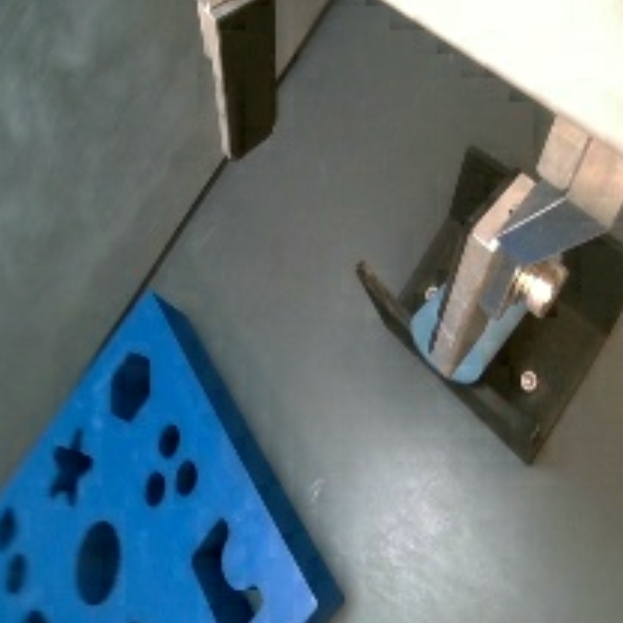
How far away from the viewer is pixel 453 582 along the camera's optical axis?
0.286 metres

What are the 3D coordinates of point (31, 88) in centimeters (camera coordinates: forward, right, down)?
(40.1, -24.1, -14.4)

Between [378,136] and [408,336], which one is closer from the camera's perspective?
[408,336]

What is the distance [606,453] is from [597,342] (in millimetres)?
50

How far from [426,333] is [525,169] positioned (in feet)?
0.499

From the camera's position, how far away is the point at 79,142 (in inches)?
16.37

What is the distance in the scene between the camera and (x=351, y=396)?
344mm

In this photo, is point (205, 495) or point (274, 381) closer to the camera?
point (205, 495)

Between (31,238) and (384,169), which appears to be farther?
(31,238)

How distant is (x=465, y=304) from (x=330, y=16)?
398 millimetres

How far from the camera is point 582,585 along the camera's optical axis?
261 mm

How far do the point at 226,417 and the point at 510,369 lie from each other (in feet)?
0.641

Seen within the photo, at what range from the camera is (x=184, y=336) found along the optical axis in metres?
0.380

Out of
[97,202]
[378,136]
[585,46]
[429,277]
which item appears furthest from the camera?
[97,202]

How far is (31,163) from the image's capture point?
40.9cm

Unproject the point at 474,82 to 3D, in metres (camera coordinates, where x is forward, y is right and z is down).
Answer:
(0.374, 0.130, -0.137)

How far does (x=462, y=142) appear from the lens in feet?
1.196

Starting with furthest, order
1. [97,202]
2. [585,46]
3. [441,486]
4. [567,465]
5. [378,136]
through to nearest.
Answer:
[97,202]
[378,136]
[441,486]
[567,465]
[585,46]

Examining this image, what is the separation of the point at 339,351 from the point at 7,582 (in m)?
0.293

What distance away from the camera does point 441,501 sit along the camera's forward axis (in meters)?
0.302

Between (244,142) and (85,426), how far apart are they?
29.7 cm

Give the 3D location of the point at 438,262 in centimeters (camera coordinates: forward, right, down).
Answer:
(33.8, 9.2, -2.7)

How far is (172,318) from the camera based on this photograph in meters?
0.380
